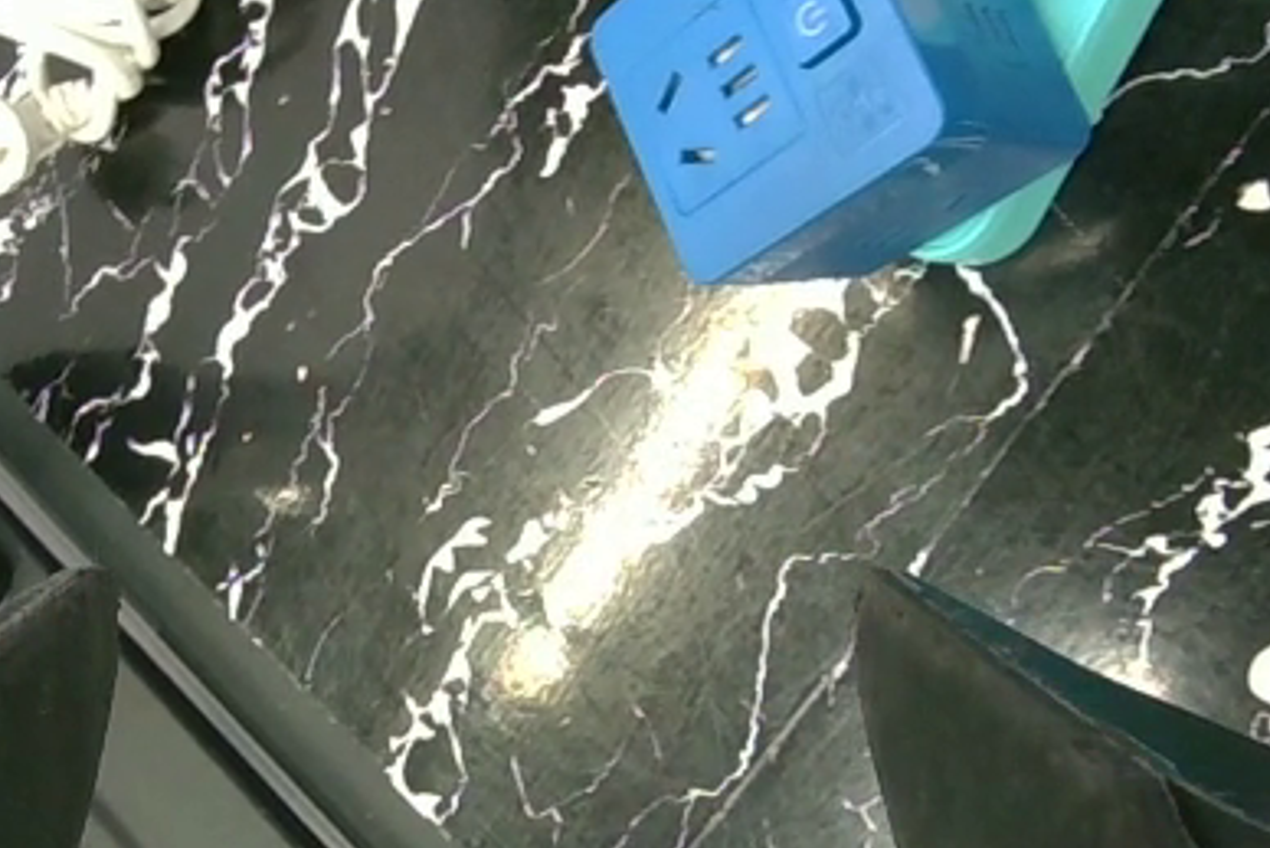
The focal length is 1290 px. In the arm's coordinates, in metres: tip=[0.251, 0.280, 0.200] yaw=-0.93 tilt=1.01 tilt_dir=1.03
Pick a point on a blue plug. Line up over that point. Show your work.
Blue plug: pixel (836, 80)
Spot straight below the gripper: (889, 531)
Gap right in the picture ≈ 0.018 m (as if seen from straight overhead; perspective puts the point's pixel left of the landing spot)
Gap up in the picture ≈ 0.080 m
Picture right, in the arm's axes = (cos(yaw), sin(yaw)) = (cos(-0.93), sin(-0.93)) = (0.598, -0.802)
Picture up, in the arm's axes = (-sin(yaw), cos(yaw)) = (0.802, 0.598)
Move = gap right × picture right + gap up × picture up = 0.018 × (0.598, -0.802) + 0.080 × (0.802, 0.598) = (0.075, 0.033) m
Target = tip + move = (0.251, 0.280) + (0.075, 0.033) = (0.326, 0.313) m
Length of the move = √(0.075² + 0.033²) = 0.082 m
Lined up to begin with (within 0.02 m)? 0.082 ≥ 0.02, so no
